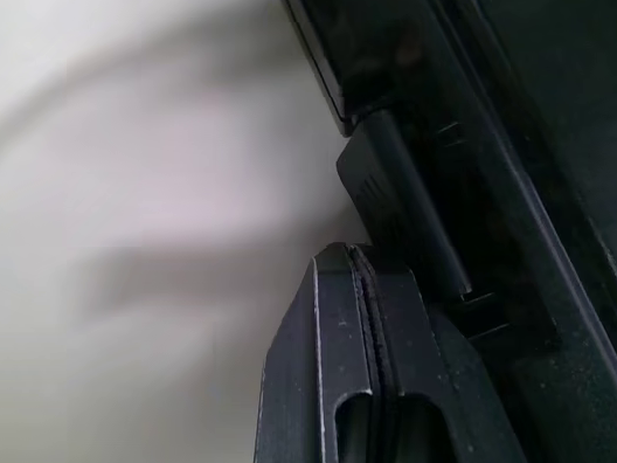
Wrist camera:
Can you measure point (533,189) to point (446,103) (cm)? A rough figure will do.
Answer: 2 cm.
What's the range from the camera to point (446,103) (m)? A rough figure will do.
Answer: 0.07 m.
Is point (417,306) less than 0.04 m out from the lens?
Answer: No.
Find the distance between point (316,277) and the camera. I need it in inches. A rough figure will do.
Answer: 3 in.
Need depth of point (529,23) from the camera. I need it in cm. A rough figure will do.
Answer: 7 cm.
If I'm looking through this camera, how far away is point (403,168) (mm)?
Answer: 80 mm.
